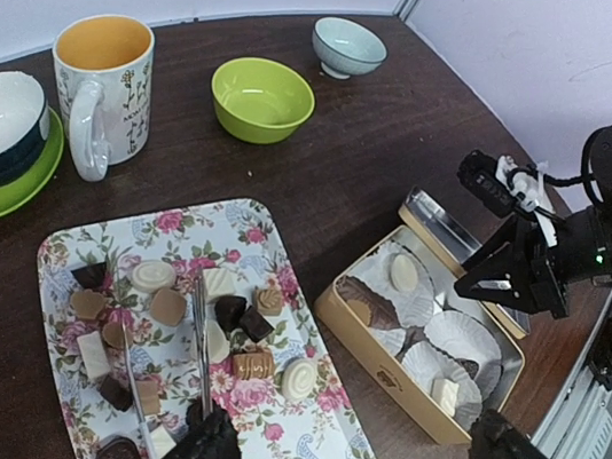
Comparing distances from the fingertips to the mug and to the green saucer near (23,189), the shorter one belongs to the mug.
Weighing the green bowl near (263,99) against the tin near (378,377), the one closer to the hand is the tin.
Projected onto the approach axis, the distance from the fingertips to the floral tray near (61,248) comes to 16cm.
In the photo, the floral tray is found to the left of the gripper.
